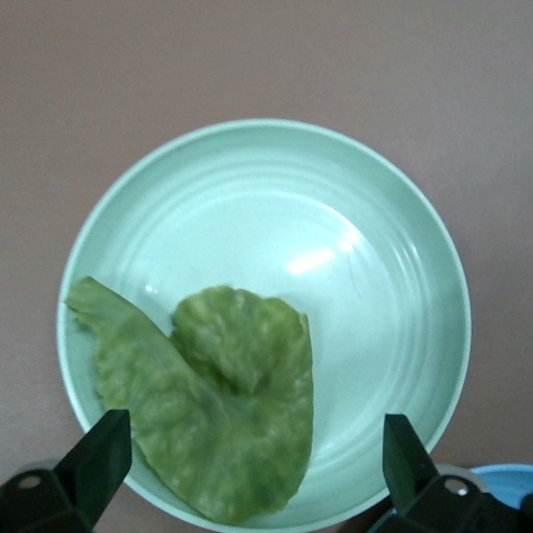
fingertips to the mint green plate near (287, 210): 1 centimetre right; 9 centimetres up; 9 centimetres forward
gripper tip distance to the lettuce leaf near (218, 393): 6 centimetres
